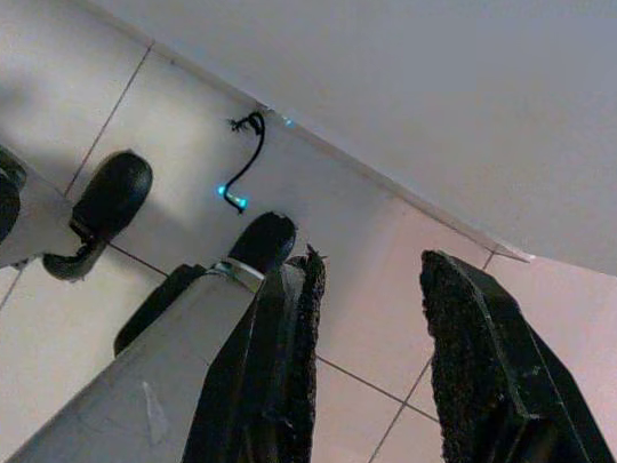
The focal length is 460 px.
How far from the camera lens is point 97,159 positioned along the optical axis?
66.0 cm

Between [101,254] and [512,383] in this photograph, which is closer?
[512,383]

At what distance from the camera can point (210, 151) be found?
663mm

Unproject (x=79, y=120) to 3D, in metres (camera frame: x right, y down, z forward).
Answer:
(-0.316, -0.154, 0.651)

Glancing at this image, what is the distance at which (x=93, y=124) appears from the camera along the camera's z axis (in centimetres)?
65.3

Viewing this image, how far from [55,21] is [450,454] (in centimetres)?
73.5

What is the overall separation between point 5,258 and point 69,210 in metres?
0.103

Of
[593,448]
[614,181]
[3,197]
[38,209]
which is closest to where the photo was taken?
[593,448]

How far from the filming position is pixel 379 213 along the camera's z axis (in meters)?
0.679

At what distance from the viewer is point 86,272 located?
667mm

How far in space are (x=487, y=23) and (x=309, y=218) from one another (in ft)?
1.647

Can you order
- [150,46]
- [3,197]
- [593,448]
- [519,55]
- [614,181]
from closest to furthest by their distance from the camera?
[593,448] < [519,55] < [614,181] < [3,197] < [150,46]

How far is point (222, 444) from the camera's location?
0.218ft

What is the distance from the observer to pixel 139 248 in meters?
0.676

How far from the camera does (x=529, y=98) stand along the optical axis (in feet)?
0.722

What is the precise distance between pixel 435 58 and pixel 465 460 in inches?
8.14

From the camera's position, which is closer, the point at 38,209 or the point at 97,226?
the point at 38,209

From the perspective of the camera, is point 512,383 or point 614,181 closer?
point 512,383

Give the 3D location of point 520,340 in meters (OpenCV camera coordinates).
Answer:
(0.035, 0.018, 0.075)

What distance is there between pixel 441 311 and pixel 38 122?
0.696 m

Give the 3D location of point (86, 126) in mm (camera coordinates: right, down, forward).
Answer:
(-308, -147, 653)

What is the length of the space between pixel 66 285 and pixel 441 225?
0.549 metres

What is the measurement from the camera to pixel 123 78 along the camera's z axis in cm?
64.8
